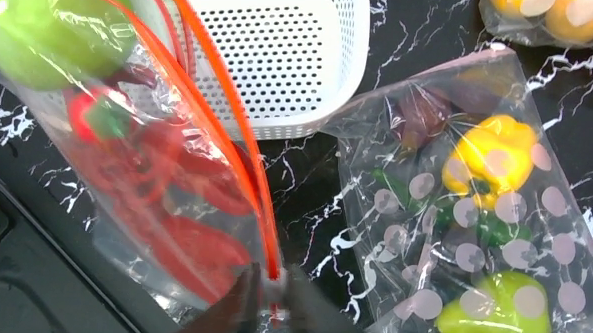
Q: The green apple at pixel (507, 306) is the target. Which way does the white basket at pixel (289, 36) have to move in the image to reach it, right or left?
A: Right.
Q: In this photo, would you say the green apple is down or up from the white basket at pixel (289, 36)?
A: Down.
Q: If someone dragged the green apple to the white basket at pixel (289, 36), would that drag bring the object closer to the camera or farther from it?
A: Farther.
